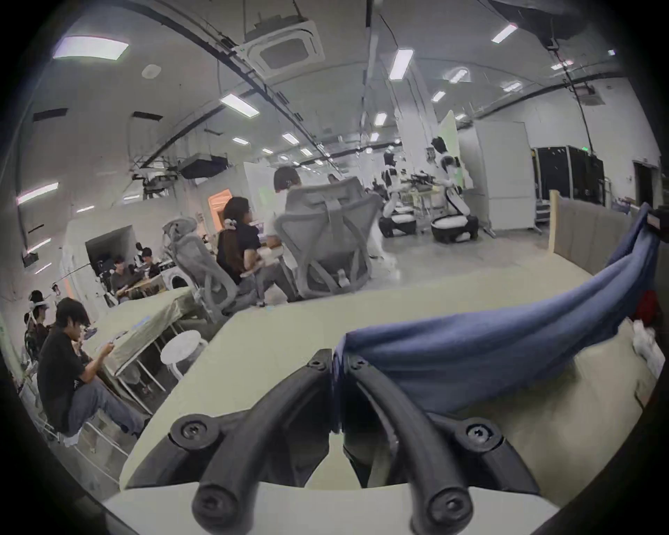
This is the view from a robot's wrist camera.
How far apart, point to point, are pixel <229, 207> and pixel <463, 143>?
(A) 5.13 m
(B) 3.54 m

(B) 3.54 m

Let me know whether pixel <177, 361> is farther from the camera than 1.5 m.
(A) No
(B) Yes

(A) No

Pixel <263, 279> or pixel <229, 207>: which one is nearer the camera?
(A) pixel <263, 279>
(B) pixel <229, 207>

(B) pixel <229, 207>

